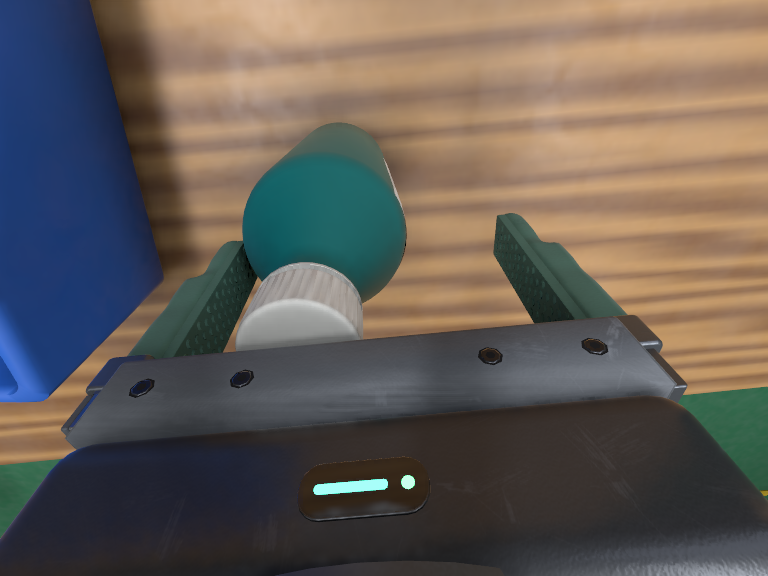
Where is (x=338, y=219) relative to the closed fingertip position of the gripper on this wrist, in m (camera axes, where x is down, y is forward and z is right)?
(-0.003, -0.047, -0.010)

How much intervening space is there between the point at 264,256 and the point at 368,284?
0.036m

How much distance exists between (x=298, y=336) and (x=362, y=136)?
0.557 ft

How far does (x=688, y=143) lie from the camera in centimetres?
27.9

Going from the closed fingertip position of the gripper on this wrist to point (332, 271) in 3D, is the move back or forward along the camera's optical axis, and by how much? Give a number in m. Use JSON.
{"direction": "back", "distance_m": 0.069}

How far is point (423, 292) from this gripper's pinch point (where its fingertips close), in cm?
18.0

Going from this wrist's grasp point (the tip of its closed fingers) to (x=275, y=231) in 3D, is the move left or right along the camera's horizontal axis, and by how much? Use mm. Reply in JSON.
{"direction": "left", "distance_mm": 30}

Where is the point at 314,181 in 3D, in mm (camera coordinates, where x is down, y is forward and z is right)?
(-37, 122, -24)

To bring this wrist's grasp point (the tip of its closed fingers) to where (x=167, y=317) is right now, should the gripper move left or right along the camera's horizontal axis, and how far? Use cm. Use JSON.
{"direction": "left", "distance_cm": 6.4}

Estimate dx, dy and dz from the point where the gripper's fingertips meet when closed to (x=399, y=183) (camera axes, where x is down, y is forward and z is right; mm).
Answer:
(-64, 121, 18)

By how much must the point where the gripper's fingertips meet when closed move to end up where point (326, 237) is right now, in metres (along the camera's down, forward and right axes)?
(0.003, -0.053, -0.013)

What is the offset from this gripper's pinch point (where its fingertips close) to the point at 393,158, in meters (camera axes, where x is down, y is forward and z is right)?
(-0.081, 0.111, 0.013)

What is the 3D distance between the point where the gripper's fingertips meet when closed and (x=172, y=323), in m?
0.085

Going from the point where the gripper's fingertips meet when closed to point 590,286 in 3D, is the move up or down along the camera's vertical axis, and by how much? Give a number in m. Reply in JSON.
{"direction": "down", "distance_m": 0.018}

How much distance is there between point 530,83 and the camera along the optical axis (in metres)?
0.253

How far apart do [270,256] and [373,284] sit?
3.7cm

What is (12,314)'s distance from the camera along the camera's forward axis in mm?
174

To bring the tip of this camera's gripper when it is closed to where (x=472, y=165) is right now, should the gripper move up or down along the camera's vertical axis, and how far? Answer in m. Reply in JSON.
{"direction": "up", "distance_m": 0.077}

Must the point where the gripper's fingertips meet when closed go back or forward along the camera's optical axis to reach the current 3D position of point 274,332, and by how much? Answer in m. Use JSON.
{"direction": "back", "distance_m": 0.082}

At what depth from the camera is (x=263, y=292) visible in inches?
3.30
